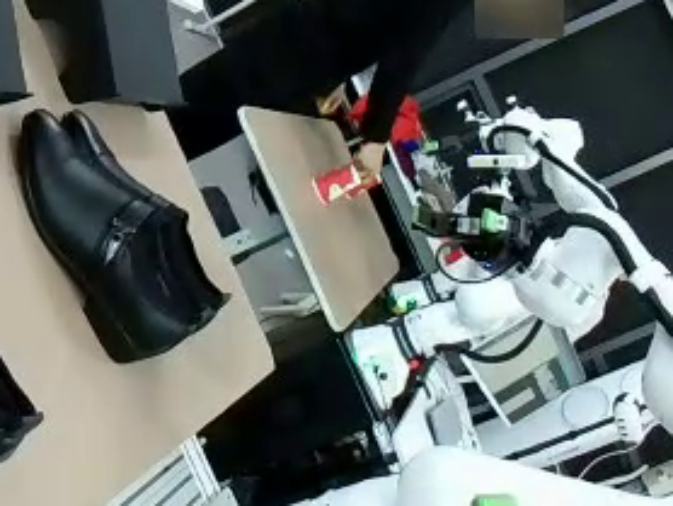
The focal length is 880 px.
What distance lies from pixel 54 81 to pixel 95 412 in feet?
1.353

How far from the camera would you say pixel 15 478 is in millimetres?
618

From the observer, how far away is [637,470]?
4459 millimetres

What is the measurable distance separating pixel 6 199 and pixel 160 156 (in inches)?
16.79

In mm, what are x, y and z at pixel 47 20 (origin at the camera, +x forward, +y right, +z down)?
(992, -343, -283)

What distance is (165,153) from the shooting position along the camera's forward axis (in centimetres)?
120.0

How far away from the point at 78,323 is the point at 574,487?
22.71 inches

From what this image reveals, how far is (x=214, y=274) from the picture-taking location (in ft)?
3.855

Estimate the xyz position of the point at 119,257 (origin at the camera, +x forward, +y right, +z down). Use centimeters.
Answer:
(79.9, -20.1, 0.4)

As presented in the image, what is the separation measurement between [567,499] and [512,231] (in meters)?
0.336

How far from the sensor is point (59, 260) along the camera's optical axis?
815mm

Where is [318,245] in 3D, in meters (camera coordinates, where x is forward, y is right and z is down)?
(2.207, -0.044, -0.018)

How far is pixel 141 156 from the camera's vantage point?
3.661 ft

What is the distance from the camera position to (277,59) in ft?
8.185

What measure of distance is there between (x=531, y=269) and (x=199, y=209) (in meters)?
0.472

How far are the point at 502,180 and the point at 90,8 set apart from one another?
0.582 m

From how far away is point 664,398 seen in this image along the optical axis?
1.042m

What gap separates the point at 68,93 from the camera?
984 millimetres
